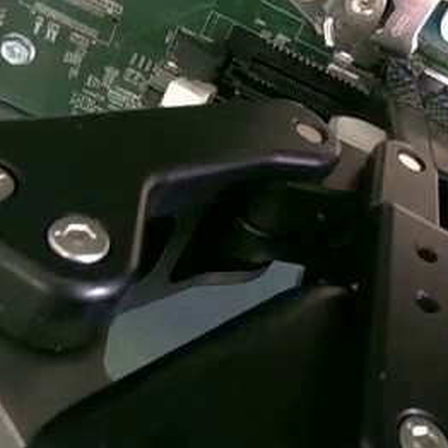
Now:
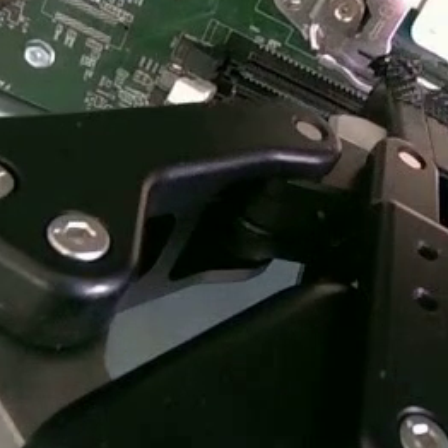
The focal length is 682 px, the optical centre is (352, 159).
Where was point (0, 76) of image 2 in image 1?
out of view
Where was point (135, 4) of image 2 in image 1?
out of view
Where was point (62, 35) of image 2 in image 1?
[42, 28]
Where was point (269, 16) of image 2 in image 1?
[277, 7]
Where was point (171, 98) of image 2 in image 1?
[166, 100]
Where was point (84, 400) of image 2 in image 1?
on the gripper
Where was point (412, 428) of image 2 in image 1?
on the gripper
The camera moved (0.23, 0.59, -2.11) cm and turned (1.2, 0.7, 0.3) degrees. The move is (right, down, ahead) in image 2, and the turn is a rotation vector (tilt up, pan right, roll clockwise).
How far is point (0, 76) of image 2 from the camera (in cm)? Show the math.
Match in image 1: out of view, so can't triangulate
Depth: about 18.2 cm
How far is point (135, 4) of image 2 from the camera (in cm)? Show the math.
Match in image 1: out of view, so can't triangulate
Depth: about 17.1 cm
